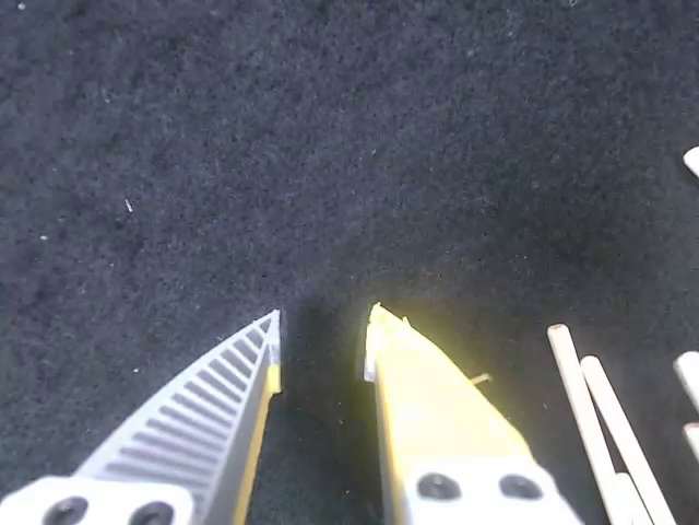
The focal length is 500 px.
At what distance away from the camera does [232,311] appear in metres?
0.131

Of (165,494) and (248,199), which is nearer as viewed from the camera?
(165,494)

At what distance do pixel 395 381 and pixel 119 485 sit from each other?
2.04 inches

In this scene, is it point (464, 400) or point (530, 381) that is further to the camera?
point (530, 381)

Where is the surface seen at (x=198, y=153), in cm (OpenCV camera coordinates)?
(-3.6, -2.6, 12.9)

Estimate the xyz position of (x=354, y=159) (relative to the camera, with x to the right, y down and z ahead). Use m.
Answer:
(0.004, -0.026, 0.134)

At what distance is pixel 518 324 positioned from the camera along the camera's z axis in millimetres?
140

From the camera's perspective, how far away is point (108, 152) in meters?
0.127

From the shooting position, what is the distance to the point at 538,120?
0.139 m

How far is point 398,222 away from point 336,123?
31 millimetres

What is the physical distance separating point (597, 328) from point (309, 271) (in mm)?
84

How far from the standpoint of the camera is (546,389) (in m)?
0.141

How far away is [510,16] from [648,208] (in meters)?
0.067

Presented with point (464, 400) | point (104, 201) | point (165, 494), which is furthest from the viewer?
point (104, 201)

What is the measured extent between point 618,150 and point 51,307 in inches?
6.27

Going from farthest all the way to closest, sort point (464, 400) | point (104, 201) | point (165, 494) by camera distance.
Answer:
1. point (104, 201)
2. point (464, 400)
3. point (165, 494)

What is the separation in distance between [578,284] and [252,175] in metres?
0.096

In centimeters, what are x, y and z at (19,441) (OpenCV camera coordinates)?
(-8.2, 4.7, 12.7)

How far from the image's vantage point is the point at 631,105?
0.142 metres

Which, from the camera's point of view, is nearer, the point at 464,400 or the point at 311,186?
the point at 464,400

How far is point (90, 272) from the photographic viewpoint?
12.7cm

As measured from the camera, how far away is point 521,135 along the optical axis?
0.456 feet

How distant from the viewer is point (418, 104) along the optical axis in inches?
5.33
